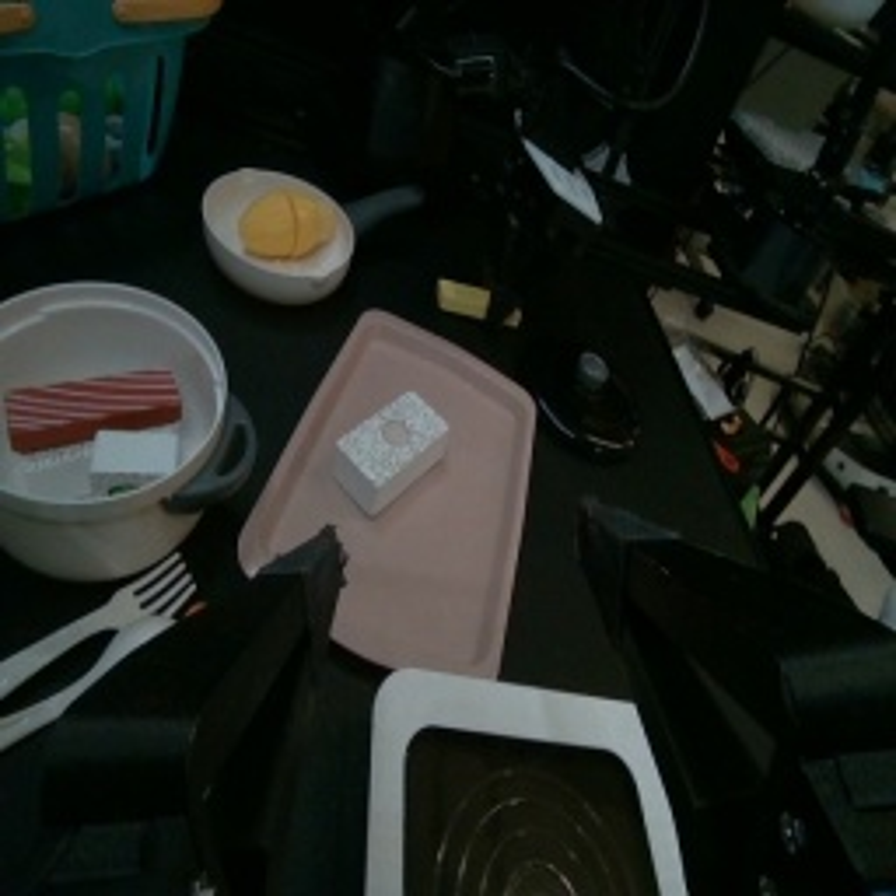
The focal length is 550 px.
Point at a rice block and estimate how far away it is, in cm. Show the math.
Location: (386, 449)
Endpoints: (343, 489), (433, 411)
Apparent size = √((433 − 343)² + (489 − 411)²) = 119 px
Actual size ≈ 7.1 cm
Distance from the camera = focal length × actual size / apparent size = 550 × 7.1 / 119 = 32.8 cm
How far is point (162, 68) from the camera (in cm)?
37.8
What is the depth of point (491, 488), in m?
0.38
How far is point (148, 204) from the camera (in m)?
0.42
